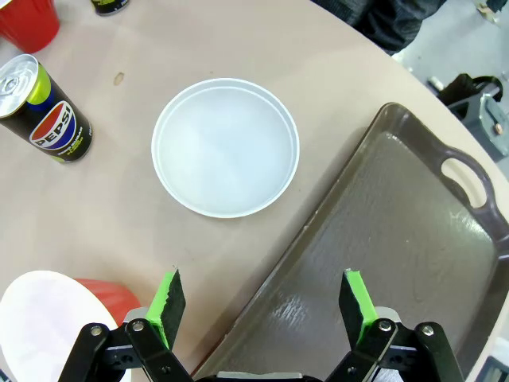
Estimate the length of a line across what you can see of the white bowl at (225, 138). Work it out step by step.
Actual size: about 11.3 cm
Opposite edges: (152, 148), (298, 148)
Size in pixels = 298 - 152 = 146 px
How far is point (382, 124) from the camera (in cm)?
27.7
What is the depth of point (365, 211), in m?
0.27
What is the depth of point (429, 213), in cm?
27.7
